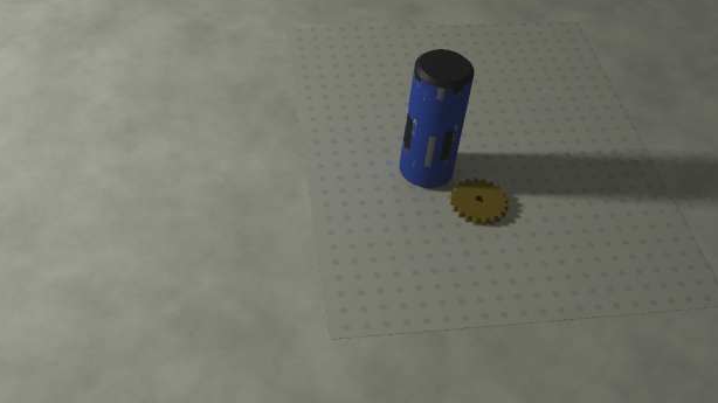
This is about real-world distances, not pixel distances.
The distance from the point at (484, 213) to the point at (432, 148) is 0.079 m.
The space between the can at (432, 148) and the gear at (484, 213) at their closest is 0.009 m.
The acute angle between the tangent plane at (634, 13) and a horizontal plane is 0 deg.
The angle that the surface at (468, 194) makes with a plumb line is 90 deg.
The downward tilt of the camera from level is 47 deg.
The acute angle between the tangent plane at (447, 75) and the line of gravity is 89 deg.
